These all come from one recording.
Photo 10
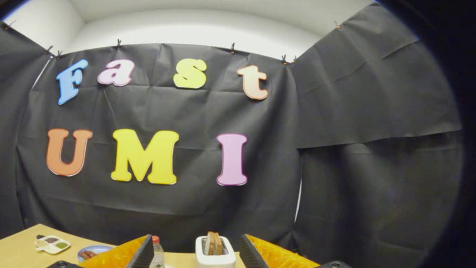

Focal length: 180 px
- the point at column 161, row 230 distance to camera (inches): 27.1
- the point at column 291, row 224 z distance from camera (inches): 34.3
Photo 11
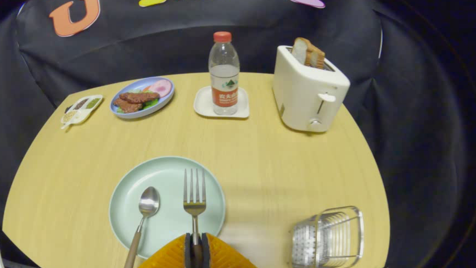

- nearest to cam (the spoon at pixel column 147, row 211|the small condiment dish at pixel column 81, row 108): spoon
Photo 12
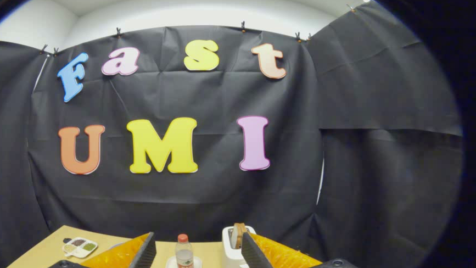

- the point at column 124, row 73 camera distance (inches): 30.9
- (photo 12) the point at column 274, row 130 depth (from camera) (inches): 36.1
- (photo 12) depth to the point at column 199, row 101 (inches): 34.5
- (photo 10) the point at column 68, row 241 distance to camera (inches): 14.1
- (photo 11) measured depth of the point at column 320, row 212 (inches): 10.5
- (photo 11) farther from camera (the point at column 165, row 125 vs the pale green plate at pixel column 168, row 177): point at column 165, row 125
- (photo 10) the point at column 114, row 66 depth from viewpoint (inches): 33.8
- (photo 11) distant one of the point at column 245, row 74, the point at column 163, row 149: point at column 245, row 74
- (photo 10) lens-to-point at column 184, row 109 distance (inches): 36.7
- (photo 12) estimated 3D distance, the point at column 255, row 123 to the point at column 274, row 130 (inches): 4.3
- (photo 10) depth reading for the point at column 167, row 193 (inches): 30.1
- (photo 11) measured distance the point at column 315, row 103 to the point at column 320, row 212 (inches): 9.2
